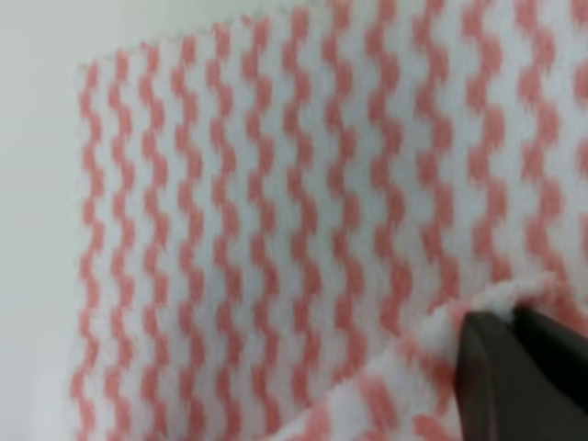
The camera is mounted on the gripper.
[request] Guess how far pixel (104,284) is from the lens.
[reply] 19.9 centimeters
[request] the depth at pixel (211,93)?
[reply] 19.2 centimeters
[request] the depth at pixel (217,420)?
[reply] 17.8 centimeters
